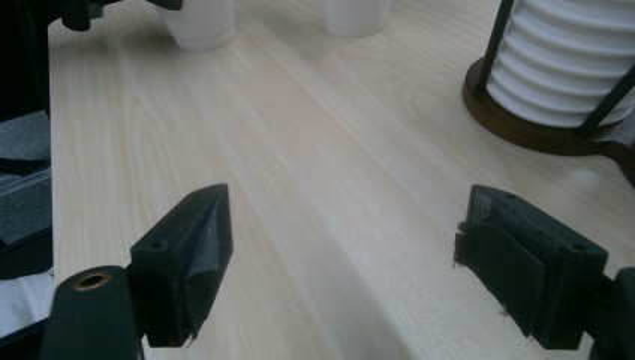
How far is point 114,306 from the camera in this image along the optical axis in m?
0.055

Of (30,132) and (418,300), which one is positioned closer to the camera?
(418,300)

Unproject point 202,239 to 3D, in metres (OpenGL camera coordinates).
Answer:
(-0.027, -0.014, -0.078)

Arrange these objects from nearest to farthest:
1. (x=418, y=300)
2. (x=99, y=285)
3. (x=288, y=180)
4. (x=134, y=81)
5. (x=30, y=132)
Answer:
(x=99, y=285) → (x=418, y=300) → (x=288, y=180) → (x=134, y=81) → (x=30, y=132)

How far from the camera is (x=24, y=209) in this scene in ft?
3.224

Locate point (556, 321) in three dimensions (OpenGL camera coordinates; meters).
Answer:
(0.050, -0.029, -0.067)

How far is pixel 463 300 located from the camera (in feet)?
0.486

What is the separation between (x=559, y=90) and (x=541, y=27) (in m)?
0.035

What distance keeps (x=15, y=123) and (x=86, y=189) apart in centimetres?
142.6

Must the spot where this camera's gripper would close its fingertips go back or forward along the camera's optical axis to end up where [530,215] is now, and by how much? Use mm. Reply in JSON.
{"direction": "back", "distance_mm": 37}

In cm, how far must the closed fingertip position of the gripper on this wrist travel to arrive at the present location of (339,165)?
9.7

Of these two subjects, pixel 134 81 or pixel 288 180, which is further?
pixel 134 81

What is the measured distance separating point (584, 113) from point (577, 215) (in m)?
0.059

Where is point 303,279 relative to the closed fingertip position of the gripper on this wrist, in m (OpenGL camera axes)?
(-0.016, -0.043, -0.049)

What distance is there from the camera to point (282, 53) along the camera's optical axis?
0.990 feet

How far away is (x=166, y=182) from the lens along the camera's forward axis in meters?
0.210

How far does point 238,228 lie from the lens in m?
0.184

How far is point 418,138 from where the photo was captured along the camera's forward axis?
217 mm

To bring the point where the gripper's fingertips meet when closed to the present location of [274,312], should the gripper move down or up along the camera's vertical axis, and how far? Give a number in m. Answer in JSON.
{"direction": "down", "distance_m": 0.056}

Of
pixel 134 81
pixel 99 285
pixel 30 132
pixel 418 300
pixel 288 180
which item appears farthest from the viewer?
pixel 30 132

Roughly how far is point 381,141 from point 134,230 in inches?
6.36

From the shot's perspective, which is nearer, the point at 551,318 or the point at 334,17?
the point at 551,318

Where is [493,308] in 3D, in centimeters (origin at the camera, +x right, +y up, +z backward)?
(7.9, -5.8, -14.5)

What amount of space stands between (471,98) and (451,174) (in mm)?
65

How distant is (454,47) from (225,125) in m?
0.208

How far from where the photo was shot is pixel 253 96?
0.859ft

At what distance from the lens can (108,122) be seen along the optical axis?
256mm
